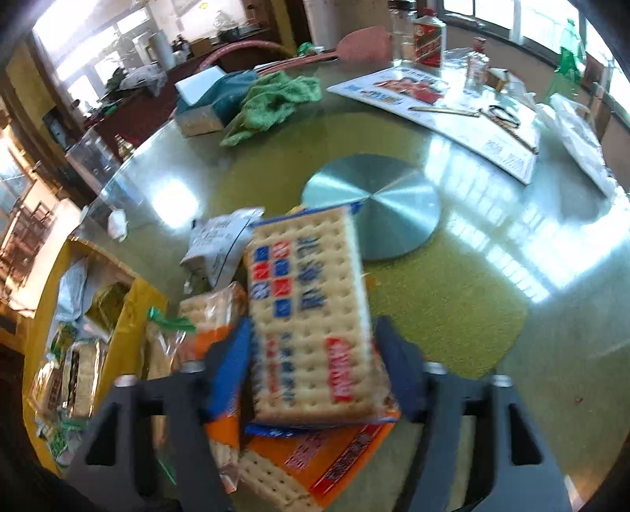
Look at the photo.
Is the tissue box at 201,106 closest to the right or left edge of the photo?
Left.

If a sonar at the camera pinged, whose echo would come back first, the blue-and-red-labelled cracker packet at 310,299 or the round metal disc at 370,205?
The blue-and-red-labelled cracker packet.

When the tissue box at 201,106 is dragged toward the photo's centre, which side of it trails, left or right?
Left.

